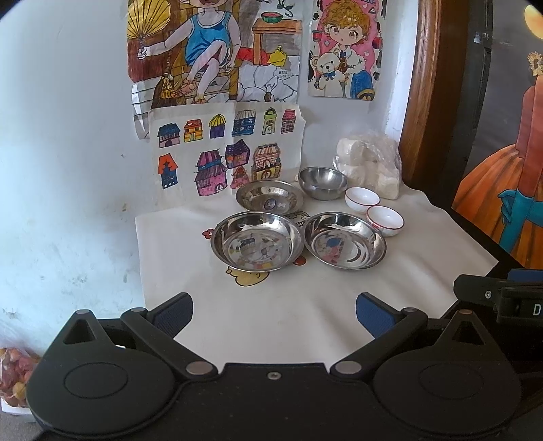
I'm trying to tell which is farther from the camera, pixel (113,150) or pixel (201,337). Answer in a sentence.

Of pixel (113,150) and pixel (201,337), the one sitting further away is pixel (113,150).

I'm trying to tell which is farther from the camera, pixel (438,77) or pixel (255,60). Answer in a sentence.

Of pixel (438,77) and pixel (255,60), the one sitting further away is pixel (438,77).

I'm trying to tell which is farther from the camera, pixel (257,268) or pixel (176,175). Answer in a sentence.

Of pixel (257,268) and pixel (176,175), the one sitting further away is pixel (176,175).

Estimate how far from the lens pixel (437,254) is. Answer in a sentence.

From the viewpoint of this photo, pixel (437,254) is 0.492 m away.

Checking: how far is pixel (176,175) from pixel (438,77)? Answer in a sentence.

The straight-line distance between pixel (176,175) and pixel (438,77) is 0.798 m.

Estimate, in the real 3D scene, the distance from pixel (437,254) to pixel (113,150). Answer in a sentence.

The segment joining pixel (437,254) and pixel (113,150) has a length of 0.745 m.

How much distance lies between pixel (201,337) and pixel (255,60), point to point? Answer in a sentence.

Measured in 3D, the distance from pixel (201,337) to pixel (255,60) is 0.552 m.

